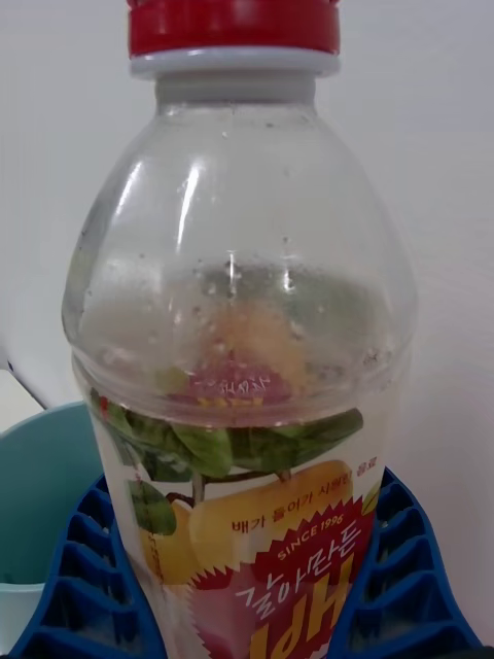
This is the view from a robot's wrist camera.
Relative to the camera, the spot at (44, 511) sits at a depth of 0.335 m.
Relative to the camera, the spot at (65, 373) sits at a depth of 0.594 m.
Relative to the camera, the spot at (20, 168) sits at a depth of 0.466 m.
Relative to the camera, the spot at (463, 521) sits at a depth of 0.205 m.
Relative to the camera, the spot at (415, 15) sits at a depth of 0.151 m.
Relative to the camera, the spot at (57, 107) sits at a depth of 0.364 m.
